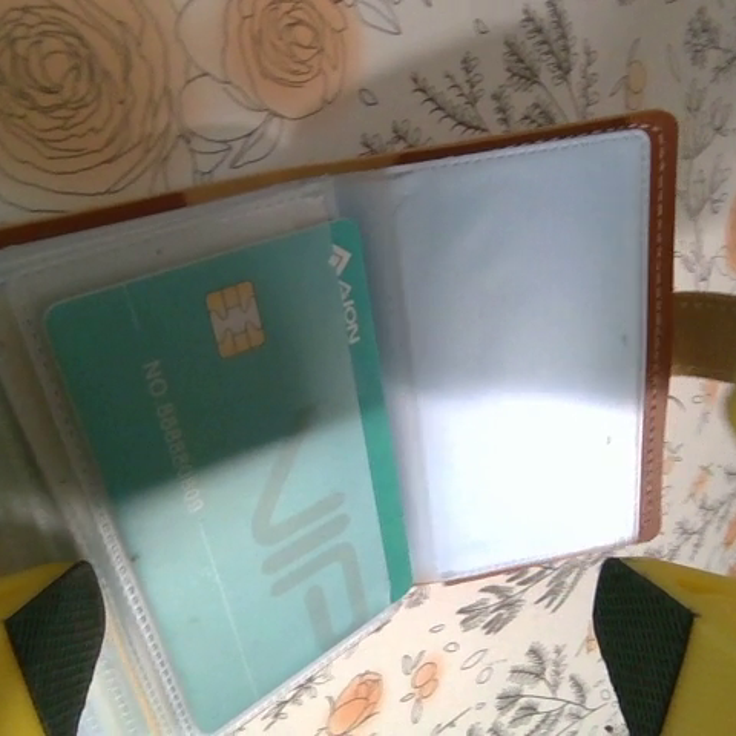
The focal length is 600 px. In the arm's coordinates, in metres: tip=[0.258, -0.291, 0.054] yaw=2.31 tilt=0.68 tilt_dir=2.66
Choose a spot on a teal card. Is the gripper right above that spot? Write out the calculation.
Teal card: at (239, 506)
Spot straight below the gripper: (276, 534)
Error right in the image ≈ -0.007 m
Error up in the image ≈ 0.007 m
Image right, in the arm's axes = (cos(yaw), sin(yaw)) = (cos(2.31), sin(2.31)) = (-0.674, 0.739)
Image up, in the arm's axes = (-sin(yaw), cos(yaw)) = (-0.739, -0.674)
Move = error right × image right + error up × image up = -0.007 × (-0.674, 0.739) + 0.007 × (-0.739, -0.674) = (0.000, -0.010) m
New position = tip + move = (0.258, -0.291) + (0.000, -0.010) = (0.258, -0.301) m
Length of the move = √(0.000² + (-0.010)²) = 0.010 m
Lined up (within 0.02 m)? 0.010 < 0.02, so yes
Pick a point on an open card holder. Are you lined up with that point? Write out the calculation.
Open card holder: at (529, 338)
Spot straight below the gripper: (276, 534)
Error right in the image ≈ 0.056 m
Error up in the image ≈ 0.032 m
Image right, in the arm's axes = (cos(yaw), sin(yaw)) = (cos(2.31), sin(2.31)) = (-0.674, 0.739)
Image up, in the arm's axes = (-sin(yaw), cos(yaw)) = (-0.739, -0.674)
Move = error right × image right + error up × image up = 0.056 × (-0.674, 0.739) + 0.032 × (-0.739, -0.674) = (-0.061, 0.020) m
New position = tip + move = (0.258, -0.291) + (-0.061, 0.020) = (0.197, -0.271) m
Length of the move = √((-0.061)² + 0.020²) = 0.064 m
Lined up (within 0.02 m)? 0.064 ≥ 0.02, so no
